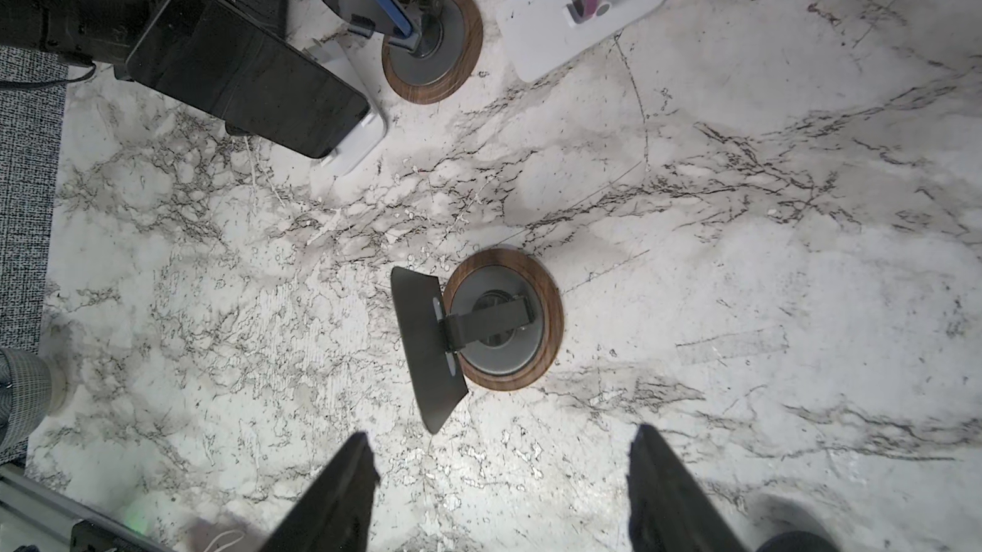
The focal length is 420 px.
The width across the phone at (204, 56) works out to 0.069 m.
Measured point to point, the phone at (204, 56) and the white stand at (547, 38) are 0.225 m apart.
